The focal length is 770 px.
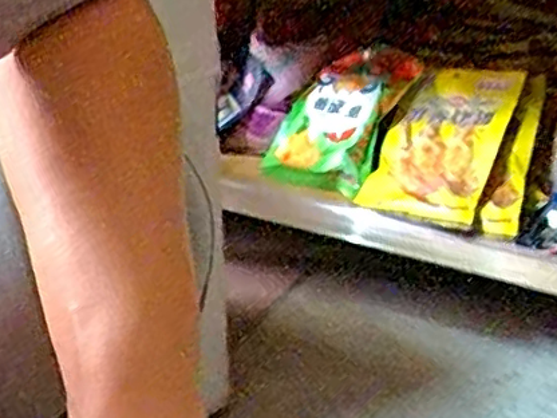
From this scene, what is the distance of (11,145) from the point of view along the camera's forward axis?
0.305 metres

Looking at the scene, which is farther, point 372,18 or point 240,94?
point 240,94

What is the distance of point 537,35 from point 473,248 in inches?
10.71

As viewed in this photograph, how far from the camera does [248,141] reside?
1.070m

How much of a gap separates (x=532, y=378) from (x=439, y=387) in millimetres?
99

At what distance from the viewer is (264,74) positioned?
105.0cm

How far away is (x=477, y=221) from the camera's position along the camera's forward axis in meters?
0.881

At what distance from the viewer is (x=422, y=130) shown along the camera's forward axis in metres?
0.931

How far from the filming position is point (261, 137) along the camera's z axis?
1048 mm

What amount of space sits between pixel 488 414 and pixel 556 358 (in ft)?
0.397

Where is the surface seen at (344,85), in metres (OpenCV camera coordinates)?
(0.084, -0.157, 0.977)

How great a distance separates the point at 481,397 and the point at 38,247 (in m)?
0.654

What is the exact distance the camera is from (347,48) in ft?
3.302

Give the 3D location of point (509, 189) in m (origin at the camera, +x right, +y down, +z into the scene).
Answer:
(0.259, -0.022, 0.865)

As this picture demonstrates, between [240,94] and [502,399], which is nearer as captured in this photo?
[502,399]

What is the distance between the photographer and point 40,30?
0.297m

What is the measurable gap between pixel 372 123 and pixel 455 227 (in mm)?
169

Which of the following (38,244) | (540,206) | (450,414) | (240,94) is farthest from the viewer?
(240,94)

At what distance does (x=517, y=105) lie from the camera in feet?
2.692

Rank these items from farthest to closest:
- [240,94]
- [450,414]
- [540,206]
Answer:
[240,94] → [540,206] → [450,414]

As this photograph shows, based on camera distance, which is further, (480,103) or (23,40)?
(480,103)

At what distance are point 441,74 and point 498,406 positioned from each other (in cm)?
36.6

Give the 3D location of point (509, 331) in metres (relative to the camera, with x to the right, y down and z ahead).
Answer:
(0.269, 0.143, 0.898)
